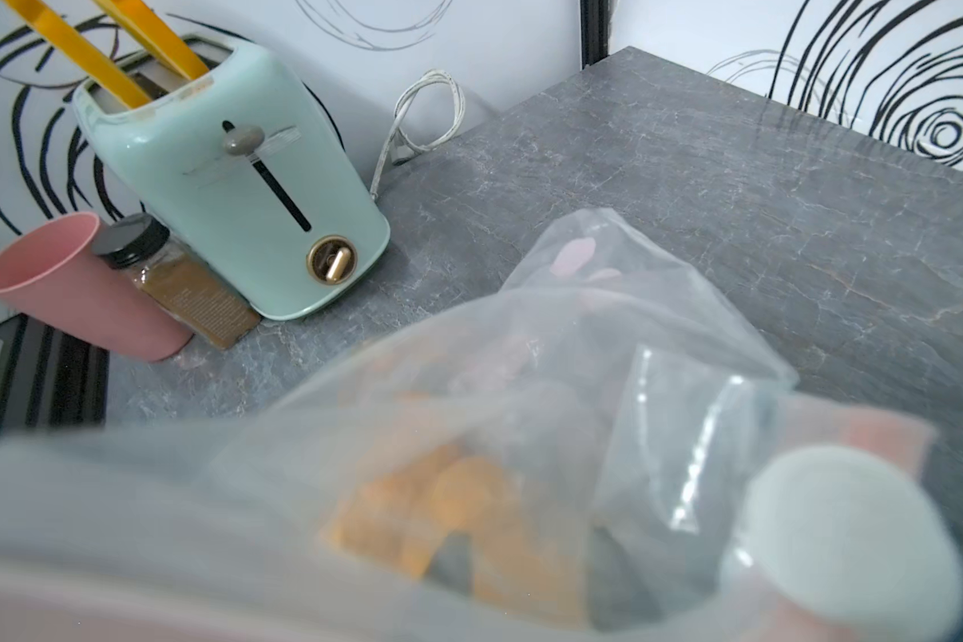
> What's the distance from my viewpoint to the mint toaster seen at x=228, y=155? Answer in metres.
The mint toaster seen at x=228, y=155 sits about 0.237 metres away.
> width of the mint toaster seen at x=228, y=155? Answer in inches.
The mint toaster seen at x=228, y=155: about 5.0 inches.
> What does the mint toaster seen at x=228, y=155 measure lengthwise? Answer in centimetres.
Somewhere around 24.9 centimetres.
